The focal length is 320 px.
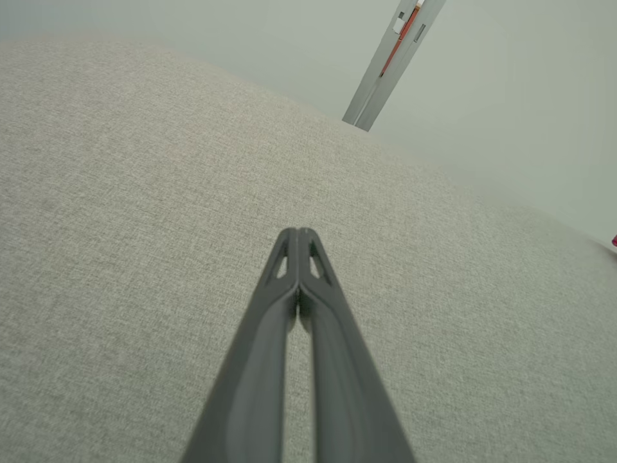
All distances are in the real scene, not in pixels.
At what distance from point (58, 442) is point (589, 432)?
31.3cm

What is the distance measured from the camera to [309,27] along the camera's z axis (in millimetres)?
639

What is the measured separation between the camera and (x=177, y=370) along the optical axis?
147mm

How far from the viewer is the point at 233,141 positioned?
0.278m

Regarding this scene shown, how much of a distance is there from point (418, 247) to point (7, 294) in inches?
10.75

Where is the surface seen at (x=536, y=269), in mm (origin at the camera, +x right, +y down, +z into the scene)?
(233, 39, 330)

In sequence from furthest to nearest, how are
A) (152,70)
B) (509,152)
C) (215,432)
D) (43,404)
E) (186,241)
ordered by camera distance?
(509,152), (152,70), (186,241), (43,404), (215,432)

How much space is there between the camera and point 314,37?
65.1 cm

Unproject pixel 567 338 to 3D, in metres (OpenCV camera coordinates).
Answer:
(0.217, 0.090, 0.271)

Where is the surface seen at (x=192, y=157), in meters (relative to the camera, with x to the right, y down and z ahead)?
(-0.092, -0.059, 0.241)

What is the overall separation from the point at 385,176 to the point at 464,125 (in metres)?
0.540

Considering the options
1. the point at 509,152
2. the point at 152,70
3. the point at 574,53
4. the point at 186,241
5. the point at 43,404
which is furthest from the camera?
the point at 509,152

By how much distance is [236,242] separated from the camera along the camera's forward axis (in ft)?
0.667

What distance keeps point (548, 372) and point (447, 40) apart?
0.653 metres

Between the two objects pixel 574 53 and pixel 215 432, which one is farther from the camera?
pixel 574 53

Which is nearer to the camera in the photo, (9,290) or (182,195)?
(9,290)

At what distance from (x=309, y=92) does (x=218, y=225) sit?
0.617 meters

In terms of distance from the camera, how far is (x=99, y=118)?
9.18 inches

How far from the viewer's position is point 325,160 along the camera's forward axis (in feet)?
1.042

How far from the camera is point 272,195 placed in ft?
0.813

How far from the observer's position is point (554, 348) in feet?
0.839

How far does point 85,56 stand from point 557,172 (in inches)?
40.31

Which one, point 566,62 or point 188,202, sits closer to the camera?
point 188,202
